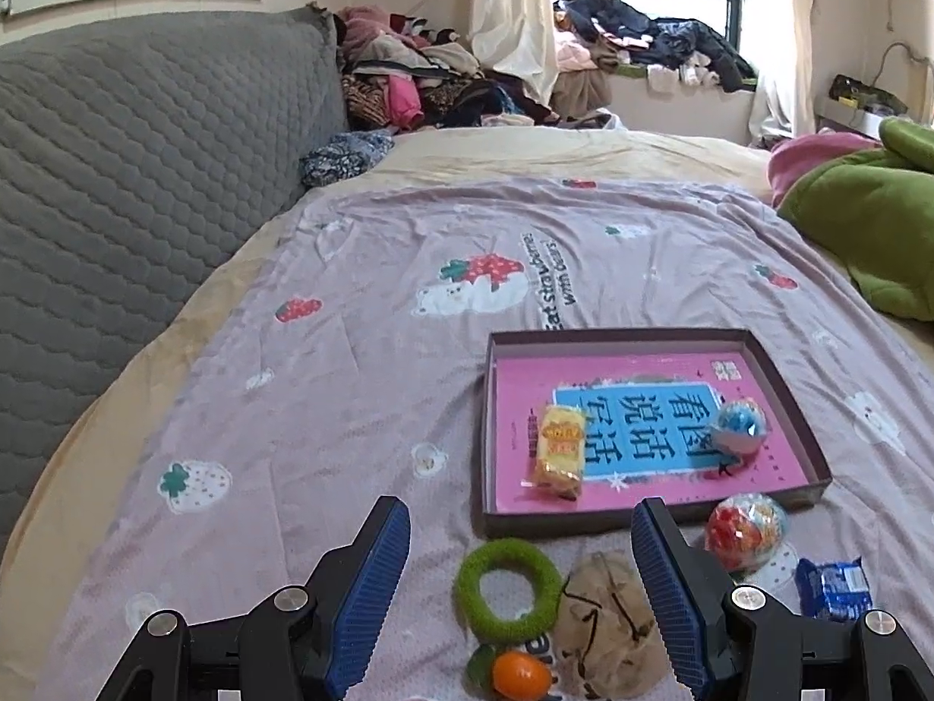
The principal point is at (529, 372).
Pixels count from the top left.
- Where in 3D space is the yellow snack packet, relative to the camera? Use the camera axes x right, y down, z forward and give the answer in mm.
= (29, 56, 378)
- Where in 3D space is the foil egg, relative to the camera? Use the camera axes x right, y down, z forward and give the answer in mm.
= (177, 37, 358)
